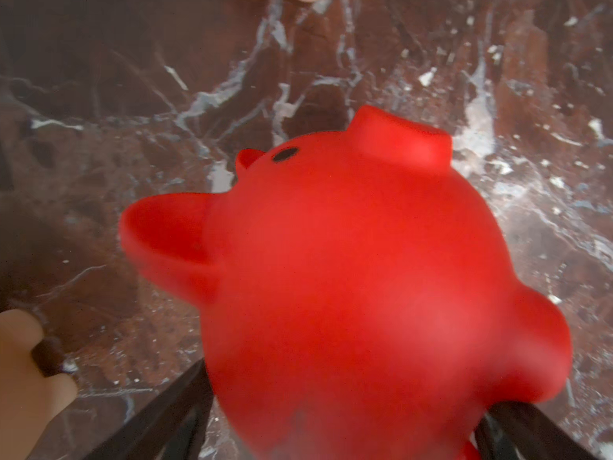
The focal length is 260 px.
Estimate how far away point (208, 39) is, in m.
0.13
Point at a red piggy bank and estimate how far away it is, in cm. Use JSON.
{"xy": [362, 274], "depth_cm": 5.4}
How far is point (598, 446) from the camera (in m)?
0.19
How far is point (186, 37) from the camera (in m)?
0.13
